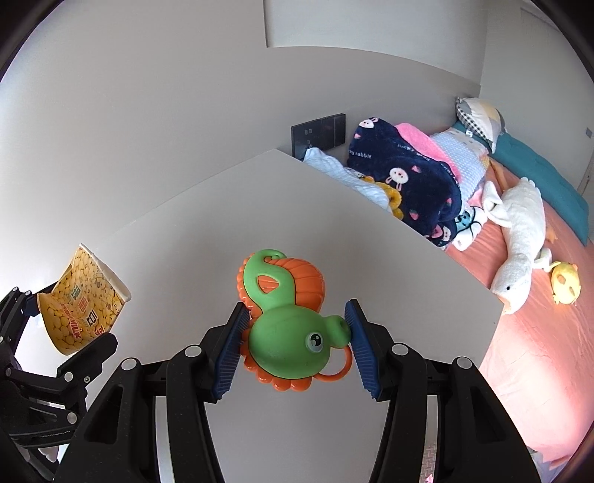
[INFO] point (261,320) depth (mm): 94
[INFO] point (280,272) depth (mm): 110
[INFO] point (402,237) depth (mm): 280
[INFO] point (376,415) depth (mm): 155
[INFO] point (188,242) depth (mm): 288
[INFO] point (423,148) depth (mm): 451
